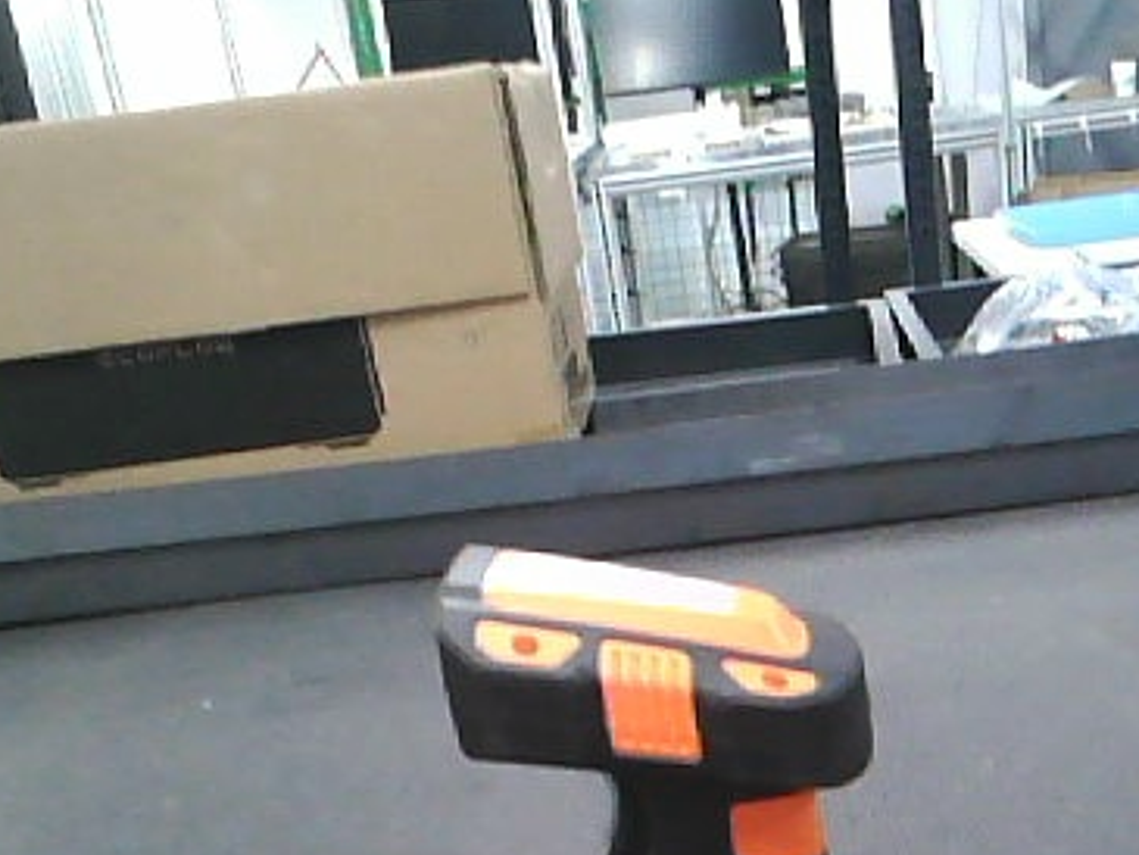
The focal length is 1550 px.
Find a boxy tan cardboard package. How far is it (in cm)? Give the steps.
Location: (151, 285)
Edges: (147, 115), (195, 480)
Apparent size = √((195 - 147)² + (480 - 115)²) = 368 px
Physical size ≈ 22.0 cm
Distance = focal length × physical size / apparent size = 1550 × 22.0 / 368 = 92.7 cm
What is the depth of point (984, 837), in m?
0.588
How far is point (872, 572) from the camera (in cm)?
87.8
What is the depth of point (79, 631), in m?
0.955
